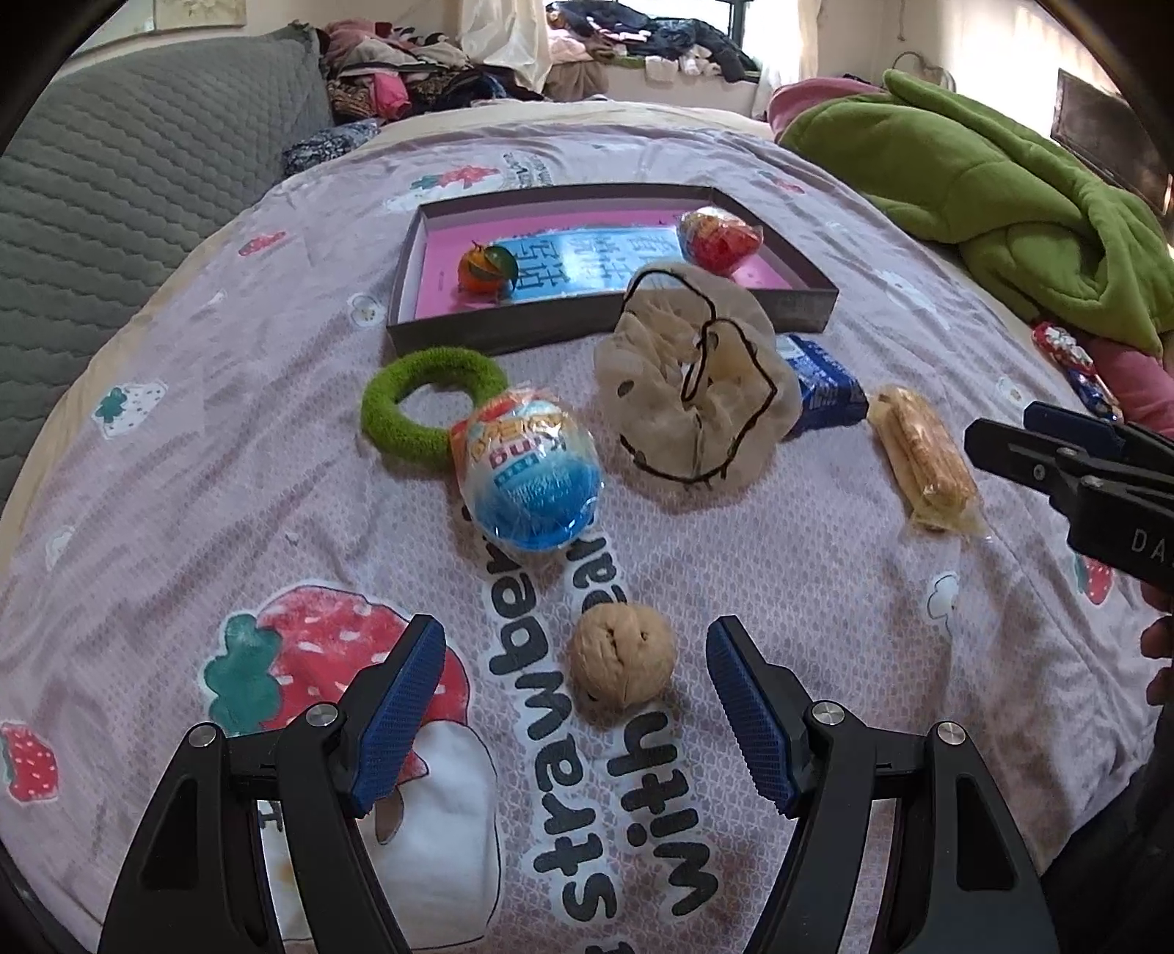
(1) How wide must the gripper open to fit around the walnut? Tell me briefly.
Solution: roughly 1.3 in
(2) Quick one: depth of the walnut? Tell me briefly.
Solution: Around 5.0 in.
